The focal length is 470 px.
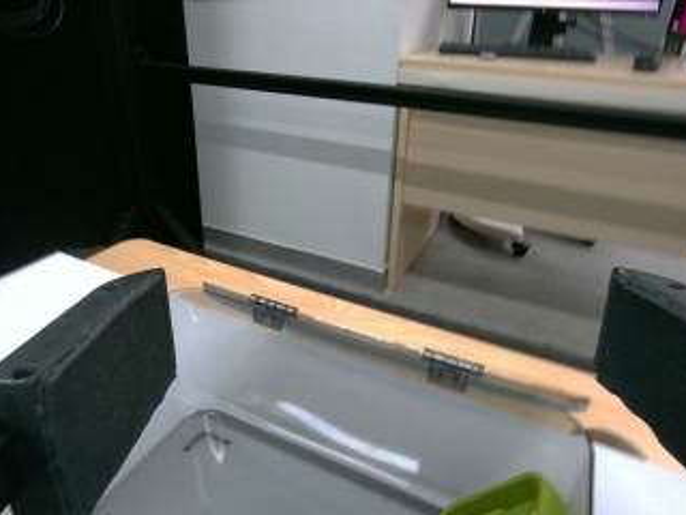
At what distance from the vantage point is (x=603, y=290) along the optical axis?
1.637 m

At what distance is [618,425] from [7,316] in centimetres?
50.9

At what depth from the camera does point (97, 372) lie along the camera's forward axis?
6.9cm

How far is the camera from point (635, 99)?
3.338 ft

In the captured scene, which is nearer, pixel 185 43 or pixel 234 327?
pixel 234 327

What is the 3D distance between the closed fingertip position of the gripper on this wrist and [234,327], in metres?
0.188

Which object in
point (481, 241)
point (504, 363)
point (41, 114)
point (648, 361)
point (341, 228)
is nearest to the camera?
point (648, 361)

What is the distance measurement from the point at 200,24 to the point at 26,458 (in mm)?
1588

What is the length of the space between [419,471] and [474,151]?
1.120 m

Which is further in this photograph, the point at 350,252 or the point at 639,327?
the point at 350,252

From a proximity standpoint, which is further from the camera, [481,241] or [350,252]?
[481,241]

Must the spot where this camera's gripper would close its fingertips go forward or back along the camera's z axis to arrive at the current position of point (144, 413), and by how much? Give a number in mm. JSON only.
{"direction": "back", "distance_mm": 29}

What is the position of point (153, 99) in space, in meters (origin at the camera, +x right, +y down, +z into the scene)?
(-0.536, -0.445, 1.309)

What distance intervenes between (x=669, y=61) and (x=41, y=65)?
1.636 m

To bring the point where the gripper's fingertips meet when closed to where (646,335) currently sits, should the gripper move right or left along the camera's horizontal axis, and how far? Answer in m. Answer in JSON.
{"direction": "right", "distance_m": 0.043}

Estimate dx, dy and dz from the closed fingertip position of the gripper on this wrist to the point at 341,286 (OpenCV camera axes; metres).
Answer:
(-0.012, 0.092, 1.497)

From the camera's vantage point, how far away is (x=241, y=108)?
4.973ft

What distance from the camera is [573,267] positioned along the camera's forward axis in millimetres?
1780

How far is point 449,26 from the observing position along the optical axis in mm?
1580

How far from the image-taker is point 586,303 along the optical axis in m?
1.569

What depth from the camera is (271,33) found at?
4.352 ft

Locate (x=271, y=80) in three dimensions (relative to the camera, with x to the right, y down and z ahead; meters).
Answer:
(-0.168, -0.414, 1.088)

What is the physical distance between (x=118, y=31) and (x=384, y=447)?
1293 mm

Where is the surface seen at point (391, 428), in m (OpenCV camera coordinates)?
(0.032, 0.113, 0.308)

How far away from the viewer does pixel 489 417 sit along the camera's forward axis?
0.227m

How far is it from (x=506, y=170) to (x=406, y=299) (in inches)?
20.81

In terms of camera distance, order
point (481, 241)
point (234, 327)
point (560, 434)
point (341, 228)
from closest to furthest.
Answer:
point (560, 434) < point (234, 327) < point (341, 228) < point (481, 241)
